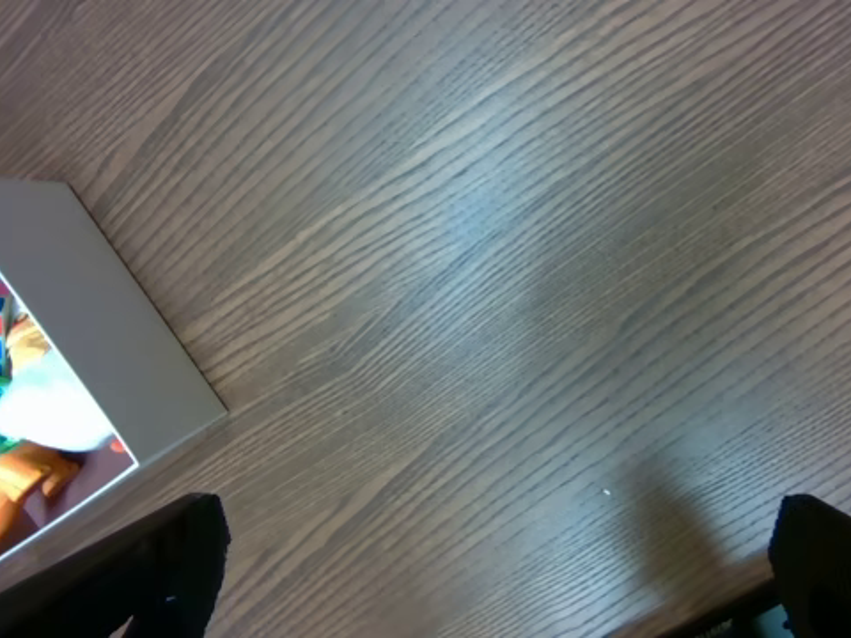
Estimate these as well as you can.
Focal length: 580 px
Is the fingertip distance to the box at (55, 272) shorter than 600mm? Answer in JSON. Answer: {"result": true}
